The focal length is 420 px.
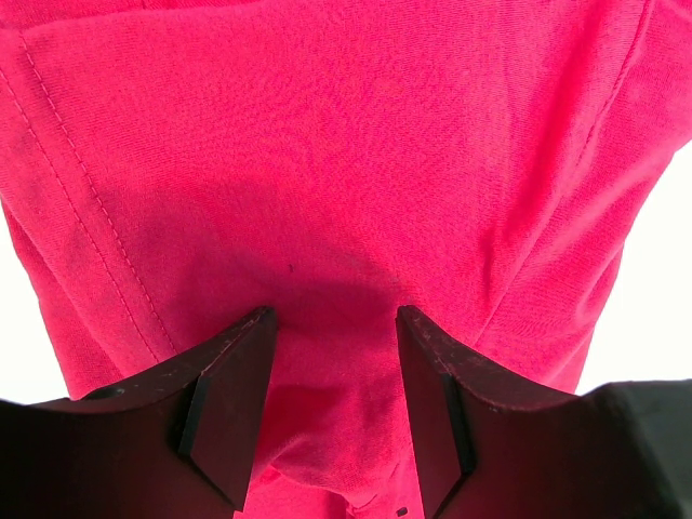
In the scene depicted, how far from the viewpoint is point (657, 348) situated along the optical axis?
0.209 metres

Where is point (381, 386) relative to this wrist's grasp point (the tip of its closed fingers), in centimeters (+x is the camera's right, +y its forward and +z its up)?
(1.8, 0.5, -2.8)

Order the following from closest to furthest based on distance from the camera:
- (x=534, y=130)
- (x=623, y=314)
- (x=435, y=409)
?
(x=435, y=409), (x=534, y=130), (x=623, y=314)

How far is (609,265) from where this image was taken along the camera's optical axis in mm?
166

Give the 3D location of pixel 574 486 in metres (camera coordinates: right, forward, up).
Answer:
(0.021, 0.039, -0.021)

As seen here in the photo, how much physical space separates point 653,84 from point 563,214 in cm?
4.9

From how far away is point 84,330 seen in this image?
0.130m

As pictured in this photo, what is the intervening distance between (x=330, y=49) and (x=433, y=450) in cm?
10.4

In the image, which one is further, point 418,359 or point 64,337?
point 64,337

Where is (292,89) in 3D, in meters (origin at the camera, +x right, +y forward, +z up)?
(-0.016, 0.117, 0.049)

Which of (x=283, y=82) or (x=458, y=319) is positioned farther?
(x=458, y=319)

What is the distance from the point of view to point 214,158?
12.0 cm

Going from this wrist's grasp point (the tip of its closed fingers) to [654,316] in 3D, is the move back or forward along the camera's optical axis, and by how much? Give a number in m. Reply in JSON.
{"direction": "forward", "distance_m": 0.052}

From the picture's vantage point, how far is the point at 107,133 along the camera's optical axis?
0.115 meters

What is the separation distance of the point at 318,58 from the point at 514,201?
77 mm

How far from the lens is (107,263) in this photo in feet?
0.400

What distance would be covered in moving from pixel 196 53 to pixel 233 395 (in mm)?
90

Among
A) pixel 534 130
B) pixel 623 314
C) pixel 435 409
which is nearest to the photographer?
pixel 435 409

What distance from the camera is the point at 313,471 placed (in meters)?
0.153

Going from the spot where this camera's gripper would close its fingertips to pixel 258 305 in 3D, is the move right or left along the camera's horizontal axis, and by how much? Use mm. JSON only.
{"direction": "left", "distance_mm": 24}

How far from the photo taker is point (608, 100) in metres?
0.135

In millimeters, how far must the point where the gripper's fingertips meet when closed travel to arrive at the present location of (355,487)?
67

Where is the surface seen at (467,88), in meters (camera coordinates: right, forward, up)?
(0.036, 0.126, 0.053)

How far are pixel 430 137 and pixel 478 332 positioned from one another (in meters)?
0.071

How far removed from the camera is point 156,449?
0.062 m

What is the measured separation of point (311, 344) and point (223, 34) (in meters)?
0.098

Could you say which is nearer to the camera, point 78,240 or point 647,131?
point 78,240
